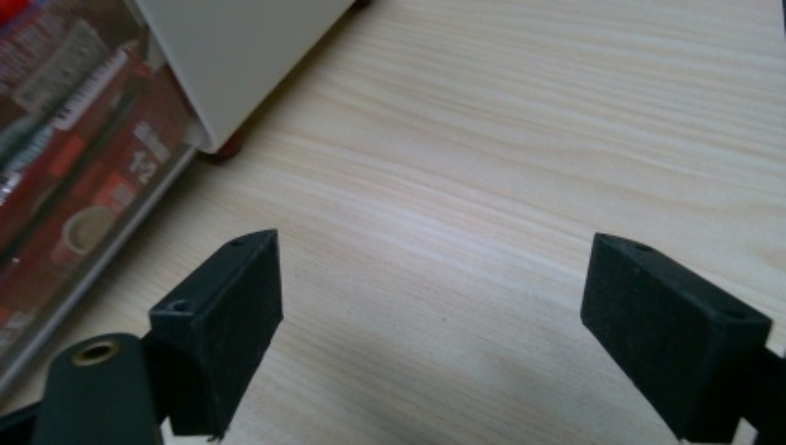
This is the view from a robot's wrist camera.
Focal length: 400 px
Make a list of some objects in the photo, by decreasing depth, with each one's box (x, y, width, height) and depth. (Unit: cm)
white box: [135, 0, 219, 152], 12.8 cm
red snack package: [0, 72, 191, 282], 11.5 cm
clear plastic container: [0, 0, 195, 393], 10.1 cm
red snack package: [0, 43, 143, 209], 9.5 cm
red snack package: [0, 0, 139, 165], 8.7 cm

